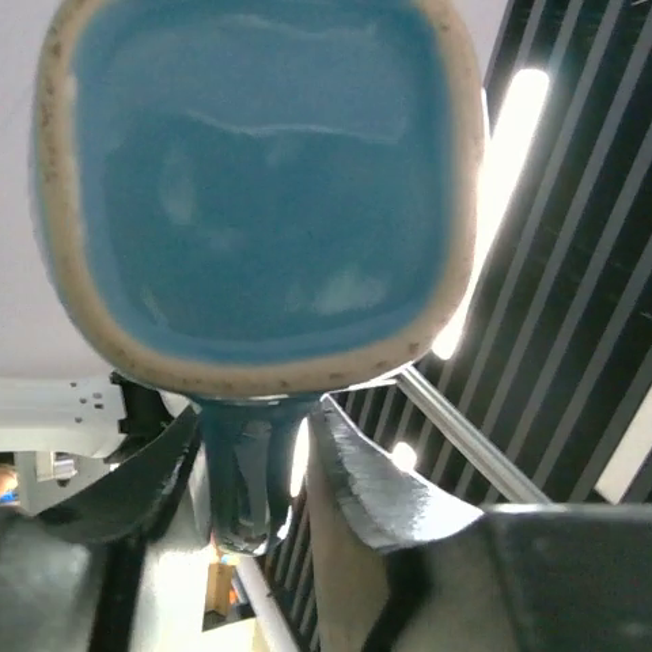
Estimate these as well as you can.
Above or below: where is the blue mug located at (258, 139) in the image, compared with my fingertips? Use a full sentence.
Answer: In the image, the blue mug located at (258, 139) is above the fingertips.
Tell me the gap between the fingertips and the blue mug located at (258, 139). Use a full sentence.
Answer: The gap from the gripper tips to the blue mug located at (258, 139) is around 8.8 cm.
